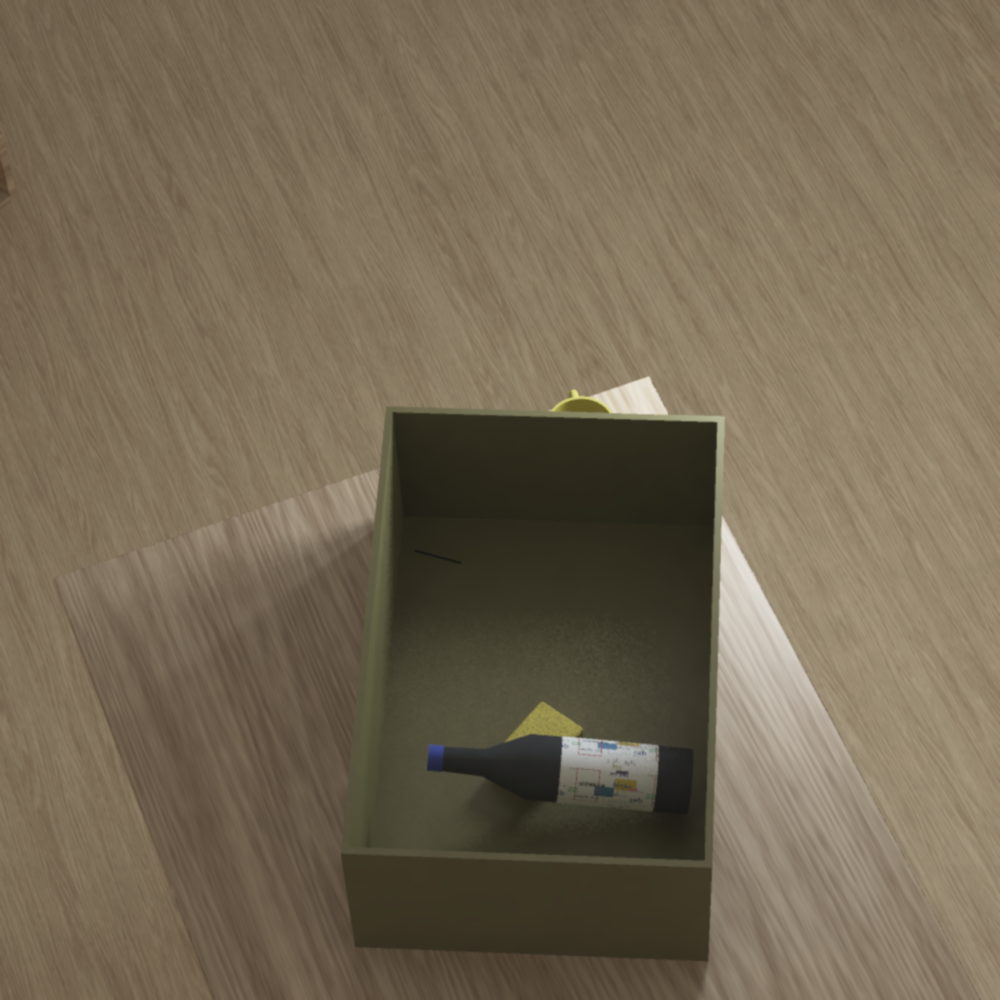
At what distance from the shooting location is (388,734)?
3.825 meters

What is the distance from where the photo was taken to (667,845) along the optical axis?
146.75 inches

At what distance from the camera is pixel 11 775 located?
4.898 meters

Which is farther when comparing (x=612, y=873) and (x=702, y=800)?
(x=702, y=800)

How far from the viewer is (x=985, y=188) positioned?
549.2 cm

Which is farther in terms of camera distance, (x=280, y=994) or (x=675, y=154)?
(x=675, y=154)

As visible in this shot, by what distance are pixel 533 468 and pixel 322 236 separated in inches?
65.59

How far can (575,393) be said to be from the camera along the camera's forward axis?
3.989 meters

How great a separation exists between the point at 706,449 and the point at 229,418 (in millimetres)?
1579

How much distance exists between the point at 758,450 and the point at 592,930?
5.640ft

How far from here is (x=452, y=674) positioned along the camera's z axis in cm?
387.0

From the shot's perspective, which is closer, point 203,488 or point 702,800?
point 702,800

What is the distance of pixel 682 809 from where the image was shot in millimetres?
3687

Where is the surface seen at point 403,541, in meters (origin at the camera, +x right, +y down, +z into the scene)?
(-0.119, 0.051, 3.982)

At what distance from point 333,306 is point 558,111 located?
22.30 inches

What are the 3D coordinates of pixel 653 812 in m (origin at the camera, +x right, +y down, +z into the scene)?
(0.178, 0.362, 3.753)

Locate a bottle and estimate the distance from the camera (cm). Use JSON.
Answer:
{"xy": [579, 771], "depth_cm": 367.0}

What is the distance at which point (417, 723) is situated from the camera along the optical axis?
150.88 inches
